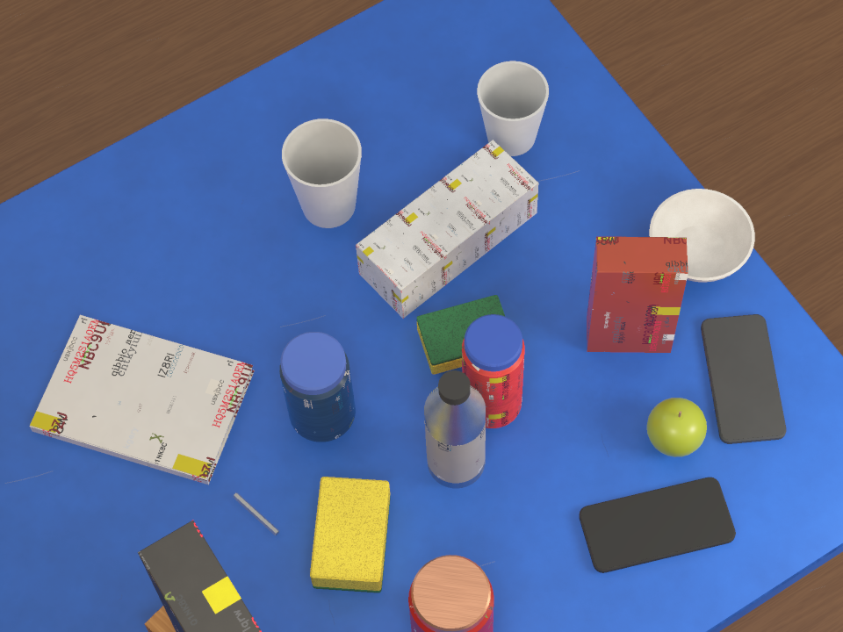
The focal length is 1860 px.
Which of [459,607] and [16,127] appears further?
[16,127]

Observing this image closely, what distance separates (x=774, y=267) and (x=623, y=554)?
1.038 meters

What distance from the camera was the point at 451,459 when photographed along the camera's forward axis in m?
1.824

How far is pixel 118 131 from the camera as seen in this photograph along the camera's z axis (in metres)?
2.922

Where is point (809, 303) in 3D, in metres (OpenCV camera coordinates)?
(0.574, -0.019, 2.756)

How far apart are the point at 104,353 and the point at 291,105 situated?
36.5 centimetres

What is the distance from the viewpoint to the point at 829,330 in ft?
8.973

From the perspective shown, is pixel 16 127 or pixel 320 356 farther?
pixel 16 127

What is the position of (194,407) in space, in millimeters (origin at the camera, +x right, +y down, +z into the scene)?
(-235, 95, 1926)

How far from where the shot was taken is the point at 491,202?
1966 millimetres

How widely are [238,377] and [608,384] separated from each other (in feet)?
1.264

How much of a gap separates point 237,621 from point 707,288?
726mm

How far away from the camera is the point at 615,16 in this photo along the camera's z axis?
2995 millimetres

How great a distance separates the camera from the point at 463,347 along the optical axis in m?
1.817

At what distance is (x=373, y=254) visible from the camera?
6.372 ft

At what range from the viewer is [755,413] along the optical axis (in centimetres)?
191.3
